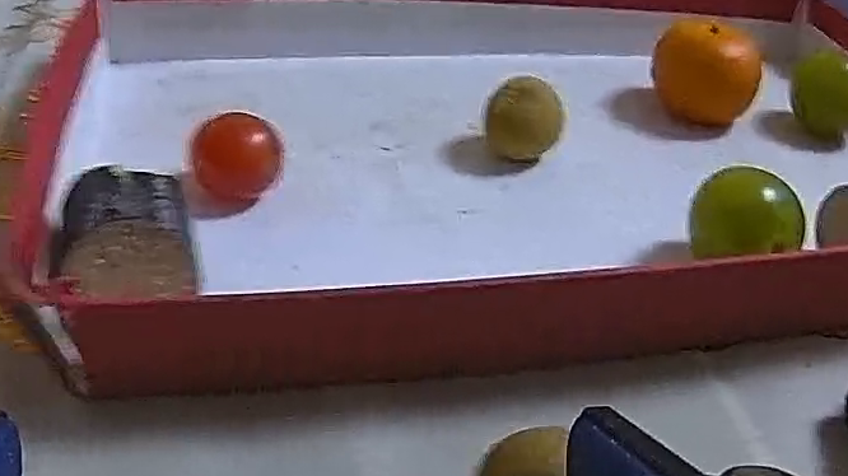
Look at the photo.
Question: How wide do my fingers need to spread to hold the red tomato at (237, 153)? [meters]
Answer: 0.026 meters.

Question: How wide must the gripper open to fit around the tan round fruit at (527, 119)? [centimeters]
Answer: 2.6 centimeters.

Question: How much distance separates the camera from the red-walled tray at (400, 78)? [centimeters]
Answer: 35.6 centimeters.

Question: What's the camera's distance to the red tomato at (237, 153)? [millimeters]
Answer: 270 millimeters.

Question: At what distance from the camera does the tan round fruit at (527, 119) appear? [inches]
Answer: 11.6 inches.

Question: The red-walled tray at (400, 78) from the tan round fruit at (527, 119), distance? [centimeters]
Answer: 7.3 centimeters.

